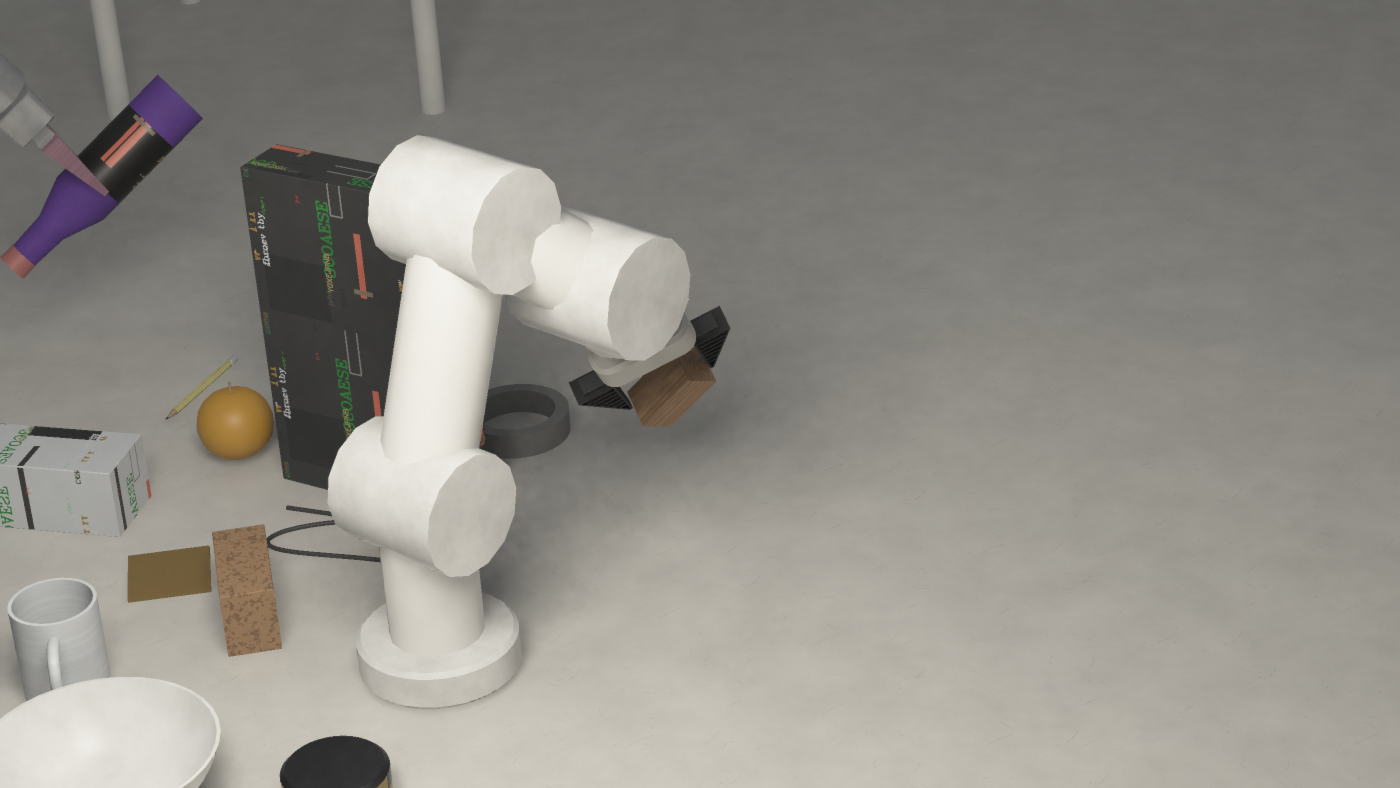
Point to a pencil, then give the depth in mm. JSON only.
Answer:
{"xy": [203, 385], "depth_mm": 2831}

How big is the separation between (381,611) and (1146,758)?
64.3 centimetres

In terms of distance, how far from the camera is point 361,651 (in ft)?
7.729

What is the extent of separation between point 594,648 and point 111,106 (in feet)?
4.343

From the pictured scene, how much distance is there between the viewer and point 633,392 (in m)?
2.553

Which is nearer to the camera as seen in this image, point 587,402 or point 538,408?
point 587,402

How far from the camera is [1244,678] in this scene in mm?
2316

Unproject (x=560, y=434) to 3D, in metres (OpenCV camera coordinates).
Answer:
(-0.131, 0.038, 2.702)

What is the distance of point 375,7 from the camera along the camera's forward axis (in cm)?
373.0

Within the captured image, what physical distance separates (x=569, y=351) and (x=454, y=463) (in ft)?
2.045

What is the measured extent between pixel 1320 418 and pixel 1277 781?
0.569m

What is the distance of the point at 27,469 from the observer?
8.478 feet

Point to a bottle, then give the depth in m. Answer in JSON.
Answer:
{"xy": [111, 166], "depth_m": 2.753}

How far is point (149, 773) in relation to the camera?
2270 mm

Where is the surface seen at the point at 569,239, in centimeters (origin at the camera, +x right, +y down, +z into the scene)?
(-10.3, -12.2, 226.8)

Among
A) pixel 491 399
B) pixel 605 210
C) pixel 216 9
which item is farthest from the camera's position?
pixel 216 9

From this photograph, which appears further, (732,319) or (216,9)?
(216,9)

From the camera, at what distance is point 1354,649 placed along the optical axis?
7.691 ft

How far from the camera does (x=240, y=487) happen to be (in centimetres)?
266.5
